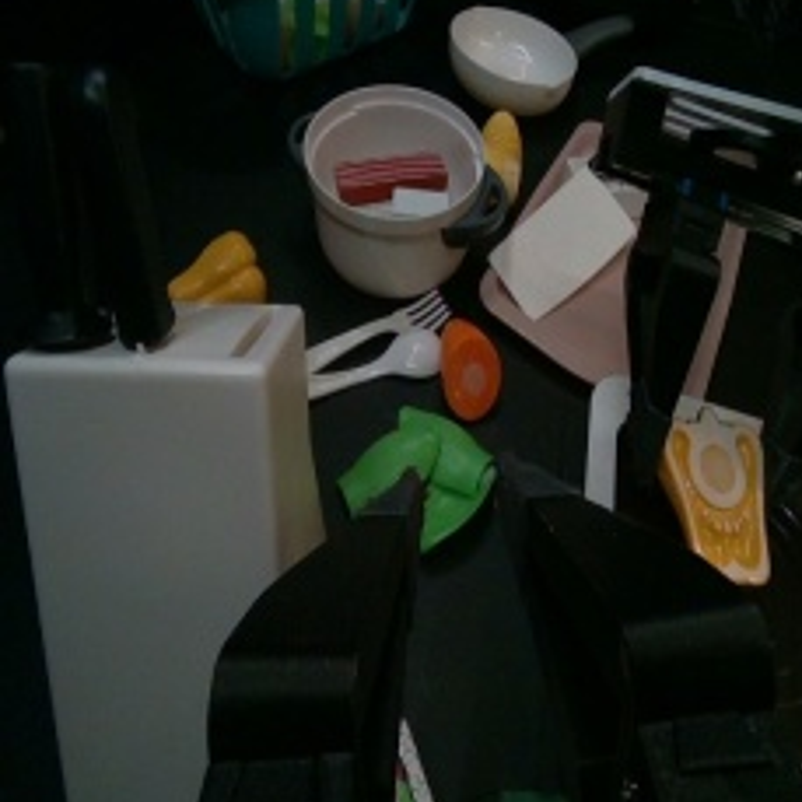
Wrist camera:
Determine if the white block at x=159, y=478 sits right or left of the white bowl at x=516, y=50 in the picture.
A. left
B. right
A
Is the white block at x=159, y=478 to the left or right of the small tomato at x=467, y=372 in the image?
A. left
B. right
A
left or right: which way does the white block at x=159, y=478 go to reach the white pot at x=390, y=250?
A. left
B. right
B
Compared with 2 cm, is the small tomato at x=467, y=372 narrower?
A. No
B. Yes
A
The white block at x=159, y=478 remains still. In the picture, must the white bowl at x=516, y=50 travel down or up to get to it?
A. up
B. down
B
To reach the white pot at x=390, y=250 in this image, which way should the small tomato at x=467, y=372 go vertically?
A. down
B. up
B
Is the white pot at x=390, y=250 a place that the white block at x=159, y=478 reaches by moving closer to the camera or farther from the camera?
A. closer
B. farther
B
